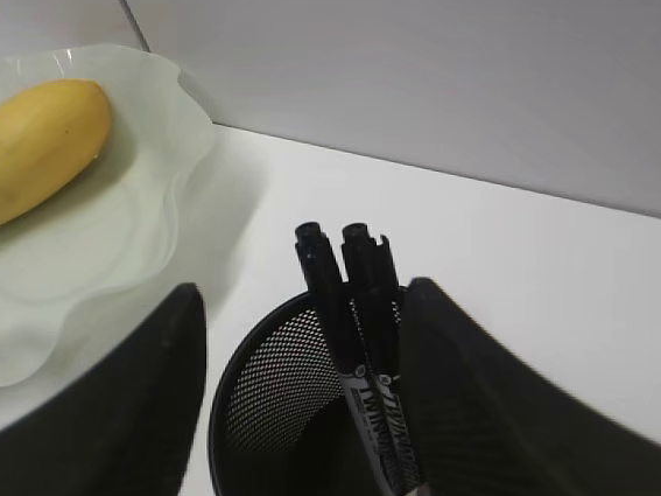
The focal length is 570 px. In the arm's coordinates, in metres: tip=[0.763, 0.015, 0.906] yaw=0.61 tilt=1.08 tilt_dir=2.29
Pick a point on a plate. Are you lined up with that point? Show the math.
Plate: pixel (16, 285)
Where the gripper would land, going straight down: (368, 468)
Gap right in the picture ≈ -0.193 m
Gap up in the picture ≈ 0.110 m
Picture right, in the arm's axes = (cos(yaw), sin(yaw)) = (cos(0.61), sin(0.61)) = (0.820, 0.573)
Picture up, in the arm's axes = (-sin(yaw), cos(yaw)) = (-0.573, 0.820)
Move = gap right × picture right + gap up × picture up = -0.193 × (0.820, 0.573) + 0.110 × (-0.573, 0.820) = (-0.221, -0.020) m
New position = tip + move = (0.763, 0.015) + (-0.221, -0.020) = (0.542, -0.005) m
Distance to move = √((-0.221)² + (-0.020)²) = 0.222 m
Lined up (within 0.02 m)? 0.222 ≥ 0.02, so no
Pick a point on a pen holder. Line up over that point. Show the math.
Pen holder: pixel (286, 448)
Where the gripper would land, going straight down: (368, 468)
Gap right in the picture ≈ -0.029 m
Gap up in the picture ≈ 0.003 m
Picture right, in the arm's axes = (cos(yaw), sin(yaw)) = (cos(0.61), sin(0.61)) = (0.820, 0.573)
Picture up, in the arm's axes = (-sin(yaw), cos(yaw)) = (-0.573, 0.820)
Move = gap right × picture right + gap up × picture up = -0.029 × (0.820, 0.573) + 0.003 × (-0.573, 0.820) = (-0.025, -0.014) m
New position = tip + move = (0.763, 0.015) + (-0.025, -0.014) = (0.738, 0.001) m
Distance to move = √((-0.025)² + (-0.014)²) = 0.029 m
Lined up before the move (within 0.02 m)? 0.029 ≥ 0.02, so no
